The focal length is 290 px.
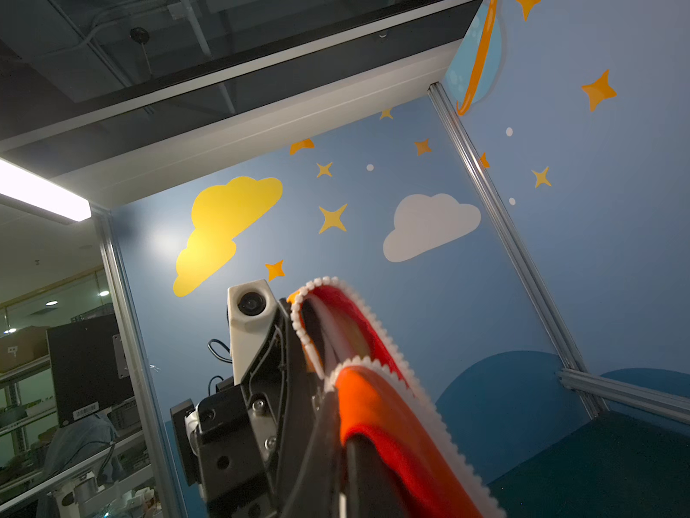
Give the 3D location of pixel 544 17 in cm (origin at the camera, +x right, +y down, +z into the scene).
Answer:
(39.1, -44.5, 55.4)

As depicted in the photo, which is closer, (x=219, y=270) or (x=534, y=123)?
(x=534, y=123)

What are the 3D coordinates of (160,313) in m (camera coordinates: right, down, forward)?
(-0.482, 0.131, 0.747)

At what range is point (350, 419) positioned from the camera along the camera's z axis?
79 millimetres

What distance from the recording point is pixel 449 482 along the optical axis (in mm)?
72

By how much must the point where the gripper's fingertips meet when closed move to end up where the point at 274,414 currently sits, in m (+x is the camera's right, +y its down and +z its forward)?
(-0.036, 0.037, 0.071)

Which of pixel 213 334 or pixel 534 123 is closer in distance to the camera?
pixel 534 123

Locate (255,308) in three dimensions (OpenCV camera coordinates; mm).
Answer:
(-71, 36, 229)

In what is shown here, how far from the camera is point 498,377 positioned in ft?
2.64

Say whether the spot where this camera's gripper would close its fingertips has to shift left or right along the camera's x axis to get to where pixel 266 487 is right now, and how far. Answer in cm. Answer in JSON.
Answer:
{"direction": "left", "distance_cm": 3.6}

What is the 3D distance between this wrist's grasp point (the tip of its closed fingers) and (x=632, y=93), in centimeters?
68.3

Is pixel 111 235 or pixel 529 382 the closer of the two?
pixel 111 235

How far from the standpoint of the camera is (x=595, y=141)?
0.56 metres

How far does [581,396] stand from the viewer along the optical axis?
0.79 meters

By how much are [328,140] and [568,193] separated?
62.2 cm

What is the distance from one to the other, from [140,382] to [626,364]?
1.13 meters

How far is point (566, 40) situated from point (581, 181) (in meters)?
0.26

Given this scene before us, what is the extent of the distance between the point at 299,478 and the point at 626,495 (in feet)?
2.55

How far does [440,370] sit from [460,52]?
32.09 inches

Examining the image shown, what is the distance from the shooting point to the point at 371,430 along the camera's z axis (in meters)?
0.07

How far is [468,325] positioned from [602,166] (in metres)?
0.45

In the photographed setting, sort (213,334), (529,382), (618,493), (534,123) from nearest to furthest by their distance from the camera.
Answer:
(618,493) < (534,123) < (213,334) < (529,382)

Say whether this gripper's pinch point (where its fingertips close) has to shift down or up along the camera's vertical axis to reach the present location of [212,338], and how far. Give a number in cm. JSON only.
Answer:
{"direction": "down", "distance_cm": 14.6}

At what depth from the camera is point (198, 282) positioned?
2.521ft

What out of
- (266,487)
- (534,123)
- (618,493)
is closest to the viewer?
(266,487)

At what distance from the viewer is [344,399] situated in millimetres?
86

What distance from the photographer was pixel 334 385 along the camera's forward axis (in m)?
0.10
